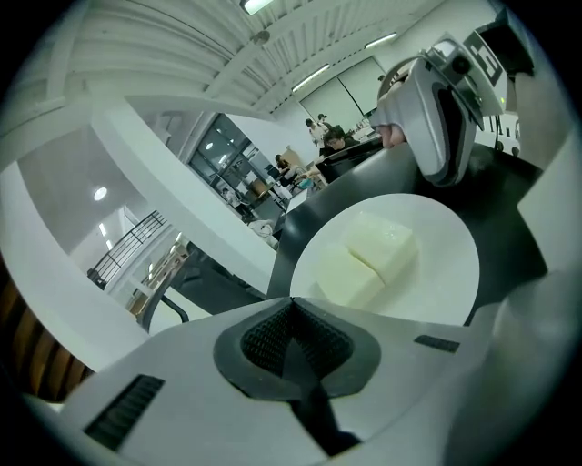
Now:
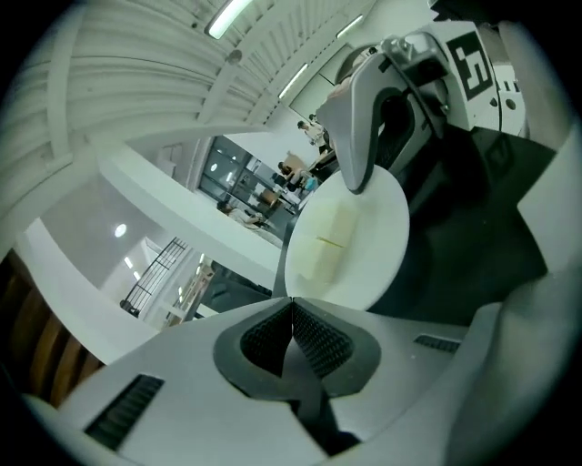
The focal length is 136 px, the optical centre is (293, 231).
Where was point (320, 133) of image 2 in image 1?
[323, 135]
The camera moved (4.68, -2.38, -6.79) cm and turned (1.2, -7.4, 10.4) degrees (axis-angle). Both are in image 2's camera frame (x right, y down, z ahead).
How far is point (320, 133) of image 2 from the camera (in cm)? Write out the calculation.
Match in image 1: (323, 135)
Lens distortion: too large to triangulate
Depth by eye ~ 366.9 cm
